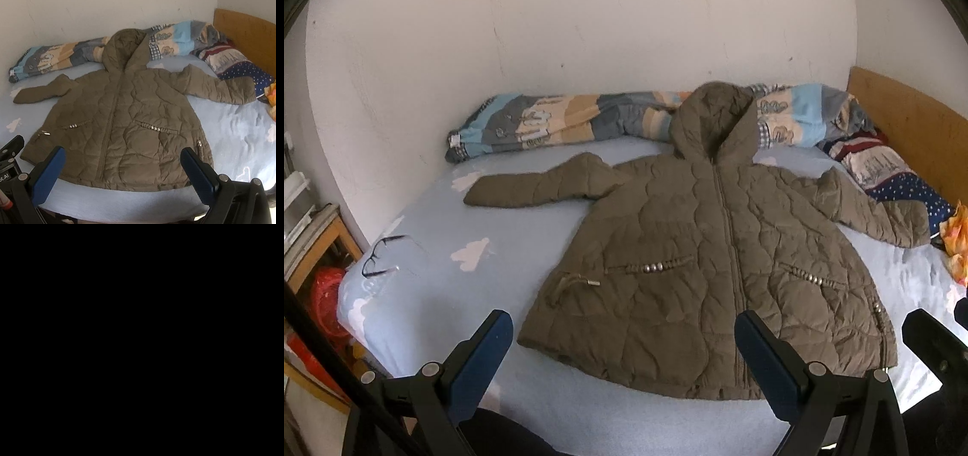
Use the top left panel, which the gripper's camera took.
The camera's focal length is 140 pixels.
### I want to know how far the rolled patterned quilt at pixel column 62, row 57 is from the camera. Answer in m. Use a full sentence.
From the viewpoint of this photo, the rolled patterned quilt at pixel column 62, row 57 is 0.829 m away.

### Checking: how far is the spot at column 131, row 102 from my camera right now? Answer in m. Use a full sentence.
The camera sees the spot at column 131, row 102 at a depth of 0.527 m.

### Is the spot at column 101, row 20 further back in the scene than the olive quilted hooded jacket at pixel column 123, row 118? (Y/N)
Y

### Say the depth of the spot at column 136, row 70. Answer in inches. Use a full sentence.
The z-distance from the camera to the spot at column 136, row 70 is 27.6 in.

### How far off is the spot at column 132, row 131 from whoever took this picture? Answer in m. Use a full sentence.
The range from the camera to the spot at column 132, row 131 is 0.438 m.

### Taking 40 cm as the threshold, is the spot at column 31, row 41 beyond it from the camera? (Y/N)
Y

